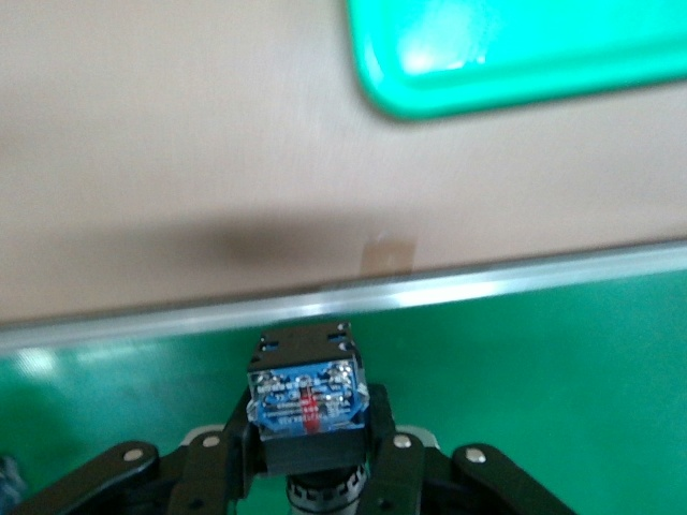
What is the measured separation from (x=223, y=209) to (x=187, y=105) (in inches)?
2.18

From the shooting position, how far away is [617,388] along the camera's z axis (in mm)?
238

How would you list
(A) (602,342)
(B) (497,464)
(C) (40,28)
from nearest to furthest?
(B) (497,464), (C) (40,28), (A) (602,342)

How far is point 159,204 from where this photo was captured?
0.221 m

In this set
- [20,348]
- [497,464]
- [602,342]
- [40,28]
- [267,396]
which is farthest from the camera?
[602,342]

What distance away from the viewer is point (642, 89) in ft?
0.720

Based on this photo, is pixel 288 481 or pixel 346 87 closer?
pixel 288 481

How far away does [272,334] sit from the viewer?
150 millimetres

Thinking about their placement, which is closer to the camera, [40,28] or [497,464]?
[497,464]

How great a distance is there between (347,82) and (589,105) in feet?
0.427

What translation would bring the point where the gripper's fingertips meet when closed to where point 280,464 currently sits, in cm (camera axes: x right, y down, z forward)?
(-0.9, 0.3, -3.7)

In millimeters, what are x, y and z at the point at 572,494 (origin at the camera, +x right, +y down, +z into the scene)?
(138, 143, 250)

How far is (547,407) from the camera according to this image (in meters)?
0.238

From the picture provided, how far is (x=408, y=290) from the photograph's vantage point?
176 millimetres

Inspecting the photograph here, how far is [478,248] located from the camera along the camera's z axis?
234 millimetres

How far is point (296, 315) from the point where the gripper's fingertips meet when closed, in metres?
0.038

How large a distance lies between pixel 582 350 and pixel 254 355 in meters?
0.196

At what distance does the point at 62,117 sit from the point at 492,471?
9.59 inches

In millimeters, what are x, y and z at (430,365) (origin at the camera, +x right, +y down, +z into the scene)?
(49, 61, 239)

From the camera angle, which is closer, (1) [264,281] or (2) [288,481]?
(2) [288,481]

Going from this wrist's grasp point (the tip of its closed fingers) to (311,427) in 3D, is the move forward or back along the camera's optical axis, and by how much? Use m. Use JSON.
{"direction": "back", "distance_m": 0.038}

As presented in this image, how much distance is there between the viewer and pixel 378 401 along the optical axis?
0.142 meters

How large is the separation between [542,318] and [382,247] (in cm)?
10.1

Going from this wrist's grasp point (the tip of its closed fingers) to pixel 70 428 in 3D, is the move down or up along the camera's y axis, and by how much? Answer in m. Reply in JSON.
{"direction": "down", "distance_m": 0.038}

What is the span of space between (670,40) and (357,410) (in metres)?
0.245

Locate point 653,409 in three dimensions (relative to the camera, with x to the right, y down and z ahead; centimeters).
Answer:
(17.9, 8.8, 24.1)

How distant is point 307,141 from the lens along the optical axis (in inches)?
8.55
